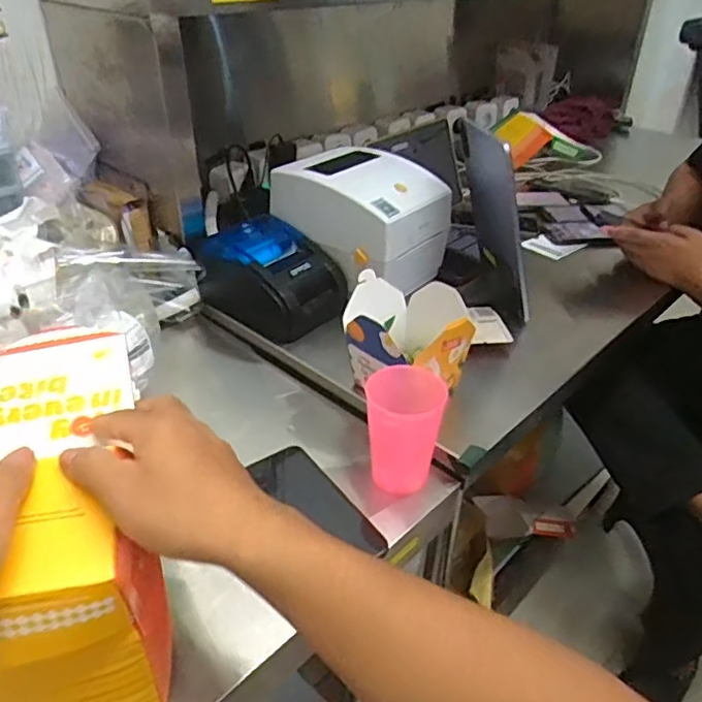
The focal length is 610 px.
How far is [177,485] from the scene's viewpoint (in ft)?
1.112

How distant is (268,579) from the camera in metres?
0.331

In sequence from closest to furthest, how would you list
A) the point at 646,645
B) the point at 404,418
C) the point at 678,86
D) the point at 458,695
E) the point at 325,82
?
the point at 458,695
the point at 404,418
the point at 646,645
the point at 325,82
the point at 678,86

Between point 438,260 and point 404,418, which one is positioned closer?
point 404,418

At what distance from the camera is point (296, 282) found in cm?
80.3

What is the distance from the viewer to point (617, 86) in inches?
70.93

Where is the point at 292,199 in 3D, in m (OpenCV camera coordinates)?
(-0.082, -0.213, 0.866)

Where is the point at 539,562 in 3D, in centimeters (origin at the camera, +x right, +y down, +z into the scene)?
(41.4, 46.3, 134.9)

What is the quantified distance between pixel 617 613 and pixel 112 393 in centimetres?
127.3

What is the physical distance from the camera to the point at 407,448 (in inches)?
23.03

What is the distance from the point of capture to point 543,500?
54.68 inches

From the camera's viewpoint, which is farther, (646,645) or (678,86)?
(678,86)

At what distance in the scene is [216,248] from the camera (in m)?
0.845

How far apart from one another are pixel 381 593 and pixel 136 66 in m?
0.725

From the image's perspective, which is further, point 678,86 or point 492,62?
point 678,86

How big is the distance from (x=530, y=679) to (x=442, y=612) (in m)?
0.051

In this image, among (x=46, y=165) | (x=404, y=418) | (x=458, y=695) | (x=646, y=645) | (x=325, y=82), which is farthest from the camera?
(x=325, y=82)

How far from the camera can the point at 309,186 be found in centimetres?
83.6

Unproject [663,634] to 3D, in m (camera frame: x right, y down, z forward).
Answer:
(0.660, 0.599, 1.299)

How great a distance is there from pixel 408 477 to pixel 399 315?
0.218 meters

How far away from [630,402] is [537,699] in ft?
2.379

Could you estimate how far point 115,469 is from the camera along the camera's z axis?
0.349 meters

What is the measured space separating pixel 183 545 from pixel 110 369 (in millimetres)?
188
